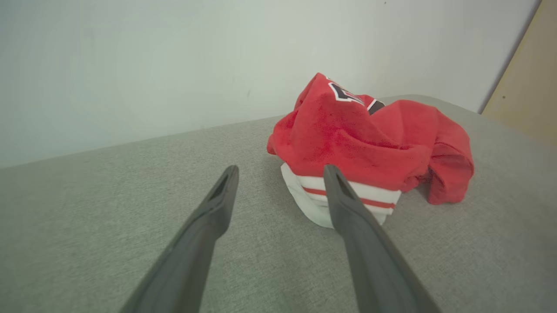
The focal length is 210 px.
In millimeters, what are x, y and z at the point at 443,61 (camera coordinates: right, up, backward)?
(604, 382, -736)

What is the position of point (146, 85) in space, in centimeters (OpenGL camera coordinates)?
(-25.8, 15.8, -40.7)

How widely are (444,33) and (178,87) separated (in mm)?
849

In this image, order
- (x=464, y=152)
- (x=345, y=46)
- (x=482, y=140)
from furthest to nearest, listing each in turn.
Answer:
(x=345, y=46) > (x=482, y=140) > (x=464, y=152)

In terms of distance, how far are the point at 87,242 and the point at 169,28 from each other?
383 mm

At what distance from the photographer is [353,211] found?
0.078 meters

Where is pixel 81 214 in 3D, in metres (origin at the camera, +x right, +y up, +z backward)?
(-0.181, -0.045, -0.187)

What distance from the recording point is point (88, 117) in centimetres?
39.1

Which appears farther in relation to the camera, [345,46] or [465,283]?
[345,46]

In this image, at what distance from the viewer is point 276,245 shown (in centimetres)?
17.2

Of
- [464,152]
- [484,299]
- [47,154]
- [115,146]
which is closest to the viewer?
[484,299]

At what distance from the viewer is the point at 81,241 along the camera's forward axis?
6.49 inches

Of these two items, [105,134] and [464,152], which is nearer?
[464,152]

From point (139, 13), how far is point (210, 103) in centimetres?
19.8

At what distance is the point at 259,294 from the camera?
0.144 meters

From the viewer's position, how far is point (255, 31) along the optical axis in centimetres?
44.1

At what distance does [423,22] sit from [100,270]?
90.3 cm

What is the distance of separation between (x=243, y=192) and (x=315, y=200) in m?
0.085

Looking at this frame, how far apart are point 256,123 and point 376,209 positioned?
0.875 ft

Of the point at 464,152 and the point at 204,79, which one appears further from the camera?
the point at 204,79

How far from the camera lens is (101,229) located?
0.572 ft

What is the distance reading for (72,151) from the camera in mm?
407

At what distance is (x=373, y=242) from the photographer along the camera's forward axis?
66 millimetres
